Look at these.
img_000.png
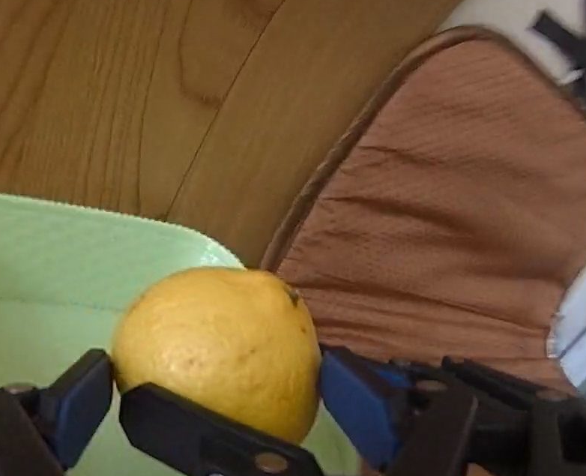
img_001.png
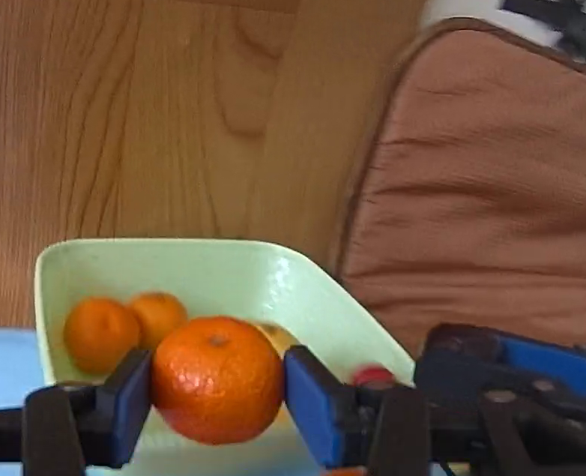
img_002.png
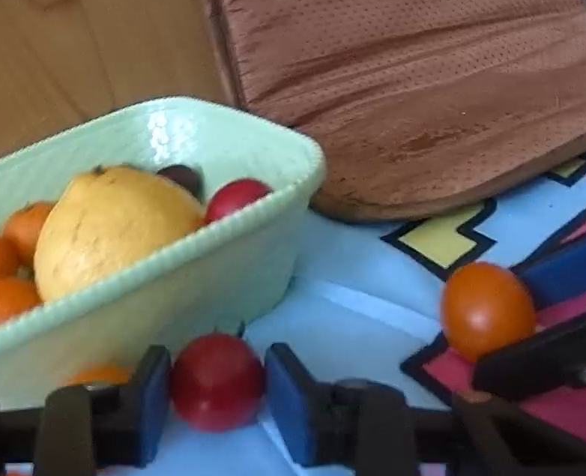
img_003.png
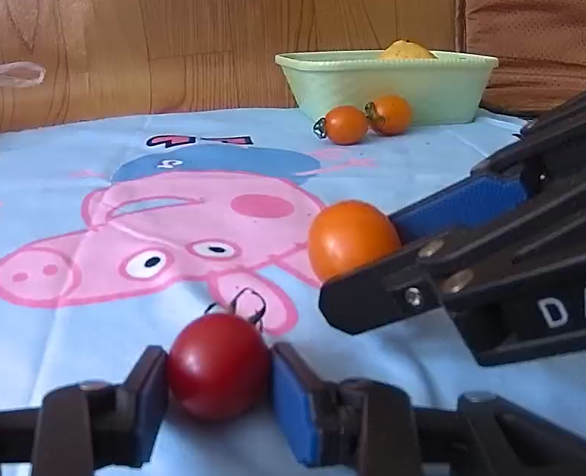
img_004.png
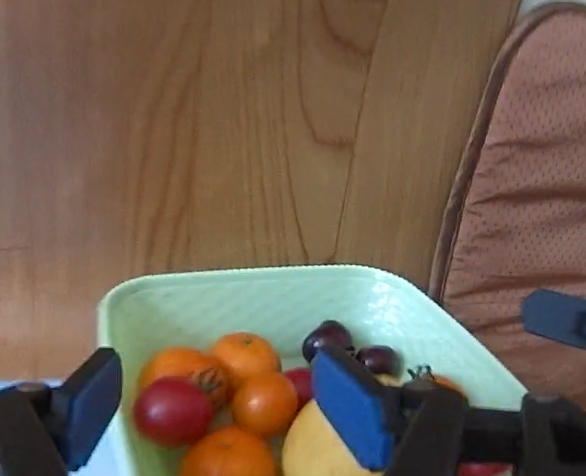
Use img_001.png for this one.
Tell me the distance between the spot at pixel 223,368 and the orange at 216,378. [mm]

3 mm or so.

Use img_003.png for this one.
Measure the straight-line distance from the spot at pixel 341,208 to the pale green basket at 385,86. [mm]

251 mm or so.

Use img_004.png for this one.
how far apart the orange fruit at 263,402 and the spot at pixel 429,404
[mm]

Straight line: 138 mm.

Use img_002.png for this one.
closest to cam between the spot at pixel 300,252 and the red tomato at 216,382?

The red tomato at 216,382, I think.

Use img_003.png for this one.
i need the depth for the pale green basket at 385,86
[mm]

It's about 402 mm away.

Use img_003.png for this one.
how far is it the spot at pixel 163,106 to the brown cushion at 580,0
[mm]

It's about 484 mm.

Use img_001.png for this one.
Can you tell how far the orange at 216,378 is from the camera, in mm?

Looks like 132 mm.

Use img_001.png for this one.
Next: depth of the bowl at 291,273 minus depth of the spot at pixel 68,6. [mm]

Around 104 mm deeper.

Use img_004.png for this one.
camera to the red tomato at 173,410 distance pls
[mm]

About 202 mm.

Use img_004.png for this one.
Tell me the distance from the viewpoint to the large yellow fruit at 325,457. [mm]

Depth: 187 mm.

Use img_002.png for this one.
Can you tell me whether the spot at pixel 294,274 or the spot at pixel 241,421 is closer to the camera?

The spot at pixel 241,421, I think.

